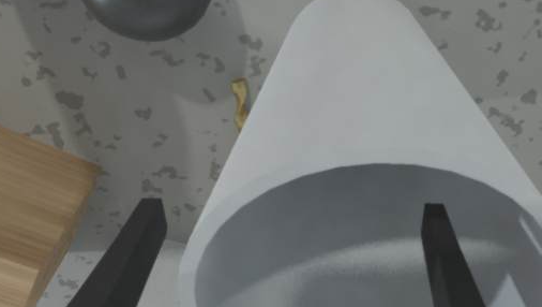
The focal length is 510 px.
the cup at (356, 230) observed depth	15 cm
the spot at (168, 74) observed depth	20 cm
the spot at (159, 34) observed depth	15 cm
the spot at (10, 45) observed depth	20 cm
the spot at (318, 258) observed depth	14 cm
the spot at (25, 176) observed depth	21 cm
